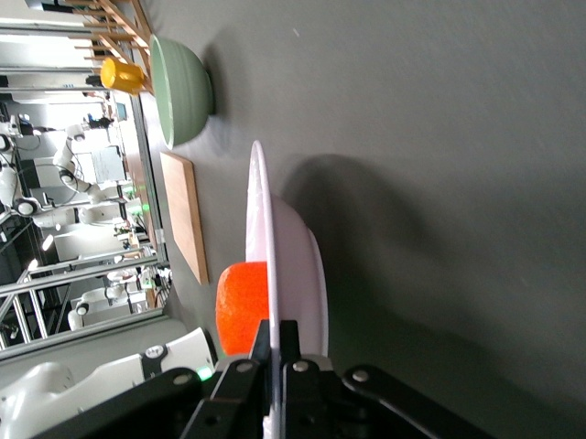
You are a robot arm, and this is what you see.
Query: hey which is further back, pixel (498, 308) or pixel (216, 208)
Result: Pixel (216, 208)
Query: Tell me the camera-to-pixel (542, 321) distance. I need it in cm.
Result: 12.0 cm
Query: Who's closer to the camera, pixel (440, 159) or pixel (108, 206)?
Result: Pixel (440, 159)
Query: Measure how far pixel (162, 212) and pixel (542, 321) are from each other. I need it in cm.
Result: 123.6 cm
